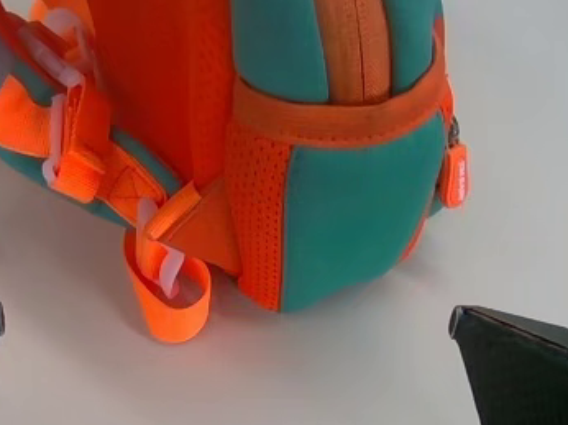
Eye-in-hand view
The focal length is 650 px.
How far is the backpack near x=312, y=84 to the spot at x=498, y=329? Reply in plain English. Roughly 99 millimeters.
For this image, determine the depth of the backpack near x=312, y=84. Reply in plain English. That's 177 millimeters.
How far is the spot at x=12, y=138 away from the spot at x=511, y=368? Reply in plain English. Close to 184 millimeters.
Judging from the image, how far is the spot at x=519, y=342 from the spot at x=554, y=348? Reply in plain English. They're about 7 millimeters apart.
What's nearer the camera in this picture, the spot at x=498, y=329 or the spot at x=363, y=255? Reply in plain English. The closer one is the spot at x=498, y=329.
